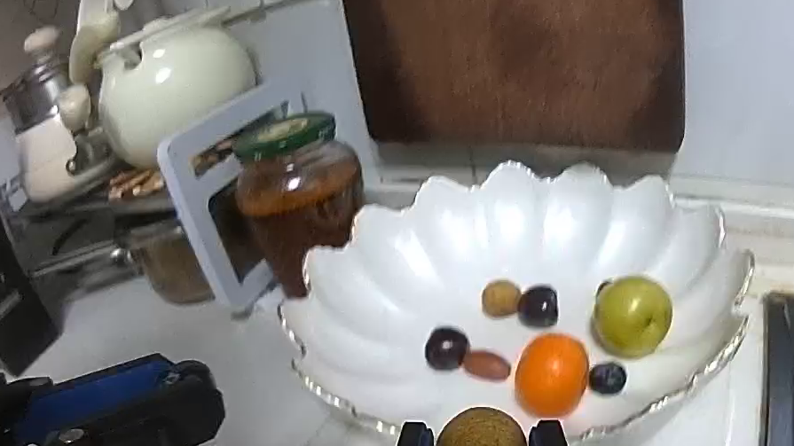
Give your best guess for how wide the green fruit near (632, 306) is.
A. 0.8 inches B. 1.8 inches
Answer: B.
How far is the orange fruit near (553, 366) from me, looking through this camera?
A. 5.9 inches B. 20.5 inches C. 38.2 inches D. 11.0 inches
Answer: D.
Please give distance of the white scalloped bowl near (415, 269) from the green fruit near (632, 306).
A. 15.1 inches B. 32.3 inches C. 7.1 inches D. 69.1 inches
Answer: C.
